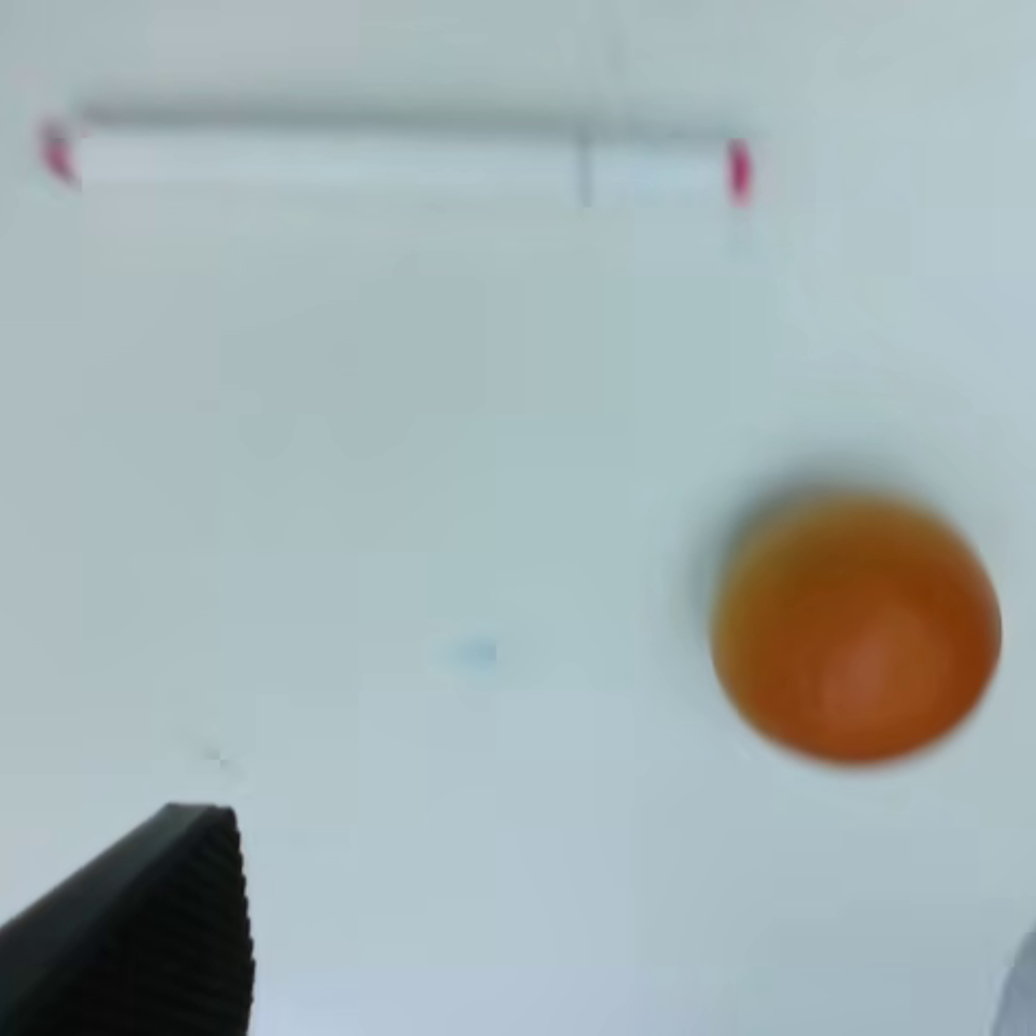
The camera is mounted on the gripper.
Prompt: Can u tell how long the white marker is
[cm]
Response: 17.1 centimeters

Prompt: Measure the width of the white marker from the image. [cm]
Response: 1.5 centimeters

